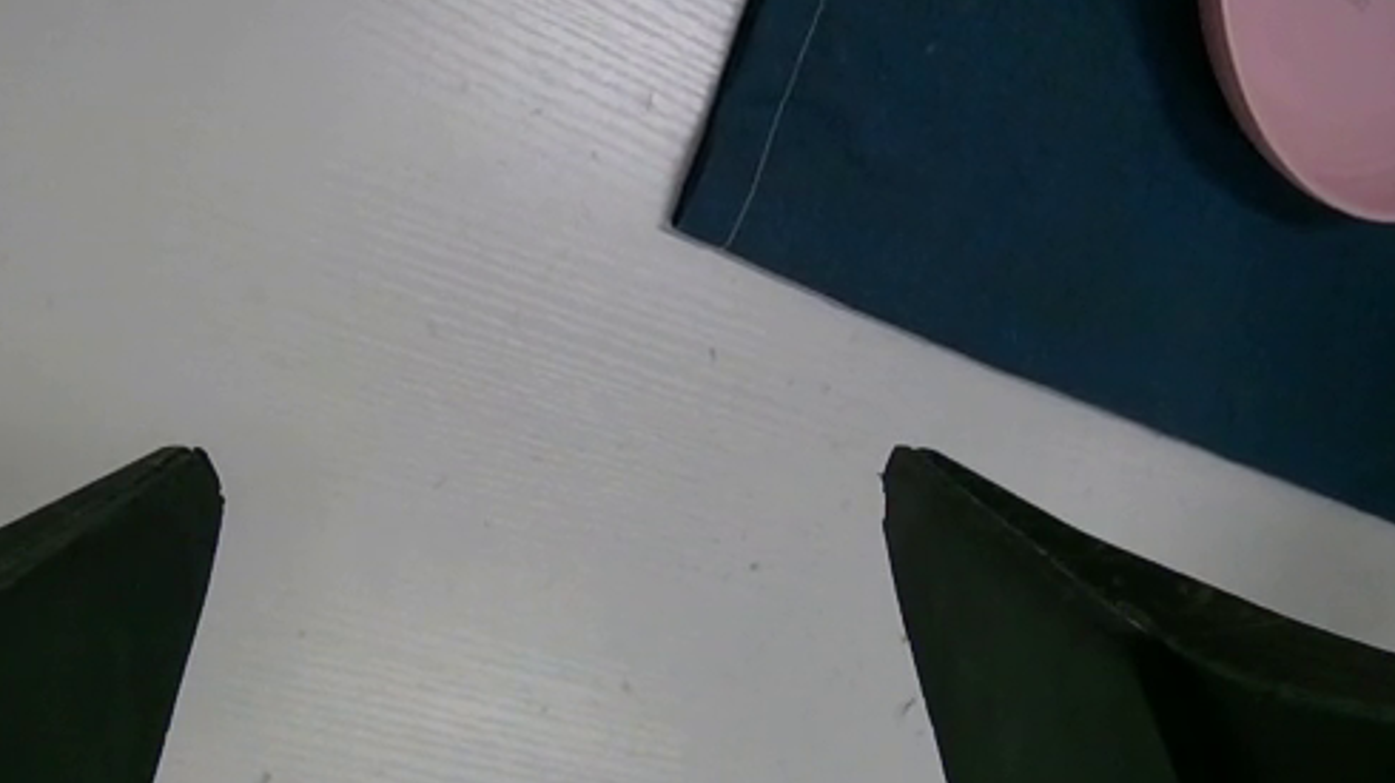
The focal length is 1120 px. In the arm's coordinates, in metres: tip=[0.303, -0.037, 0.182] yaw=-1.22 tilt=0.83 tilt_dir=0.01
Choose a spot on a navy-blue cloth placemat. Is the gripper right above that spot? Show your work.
Navy-blue cloth placemat: pixel (972, 135)
Spot straight below the gripper: (359, 337)
Gap right in the picture ≈ 0.203 m
Gap up in the picture ≈ 0.059 m
Picture right, in the arm's axes = (cos(yaw), sin(yaw)) = (cos(-1.22), sin(-1.22)) = (0.344, -0.939)
Picture up, in the arm's axes = (-sin(yaw), cos(yaw)) = (0.939, 0.344)
Move = gap right × picture right + gap up × picture up = 0.203 × (0.344, -0.939) + 0.059 × (0.939, 0.344) = (0.125, -0.170) m
Target = tip + move = (0.303, -0.037) + (0.125, -0.170) = (0.428, -0.207) m
Distance to move = √(0.125² + (-0.170)²) = 0.211 m
Lined up (within 0.02 m)? 0.211 ≥ 0.02, so no
